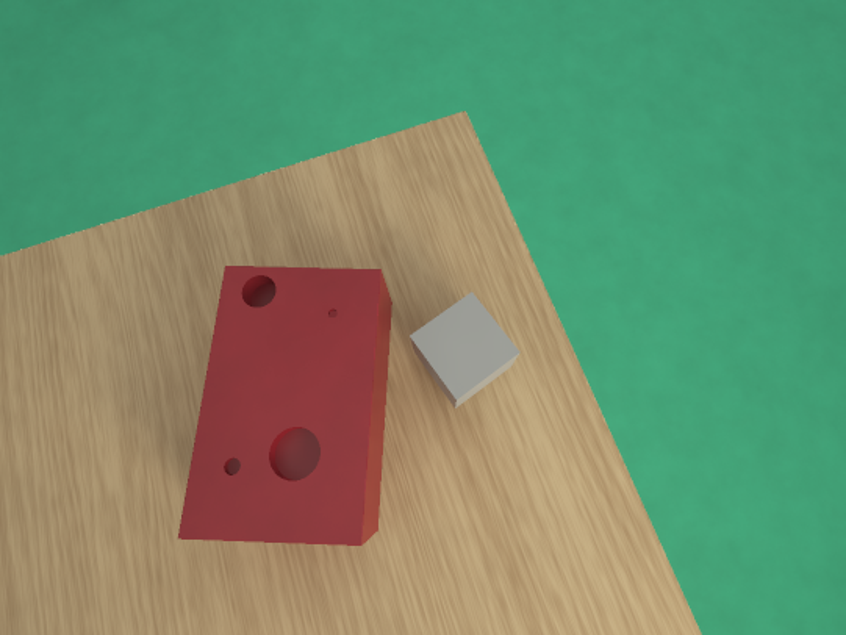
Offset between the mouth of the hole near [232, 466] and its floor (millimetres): 5 millimetres
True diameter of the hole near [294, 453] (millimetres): 31 millimetres
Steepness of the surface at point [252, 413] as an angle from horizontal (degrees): 0 degrees
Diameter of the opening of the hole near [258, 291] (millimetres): 23 millimetres
